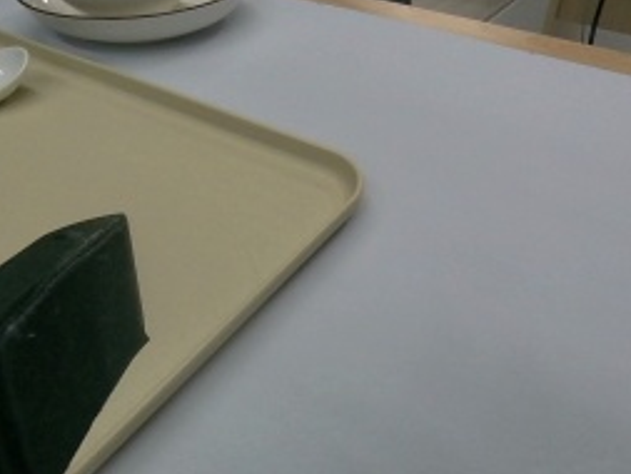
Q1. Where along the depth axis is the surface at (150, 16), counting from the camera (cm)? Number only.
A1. 39.8

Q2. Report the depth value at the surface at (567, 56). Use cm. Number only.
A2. 46.4

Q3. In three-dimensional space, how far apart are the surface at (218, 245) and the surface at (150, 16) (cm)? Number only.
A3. 22.6

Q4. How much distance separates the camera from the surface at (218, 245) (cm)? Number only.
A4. 25.4

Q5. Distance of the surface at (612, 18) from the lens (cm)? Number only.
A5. 133.5

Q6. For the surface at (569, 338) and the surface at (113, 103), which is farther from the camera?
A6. surface at (113, 103)

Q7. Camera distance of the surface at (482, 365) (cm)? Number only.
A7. 20.2

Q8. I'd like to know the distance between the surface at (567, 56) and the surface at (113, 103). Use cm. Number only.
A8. 37.3

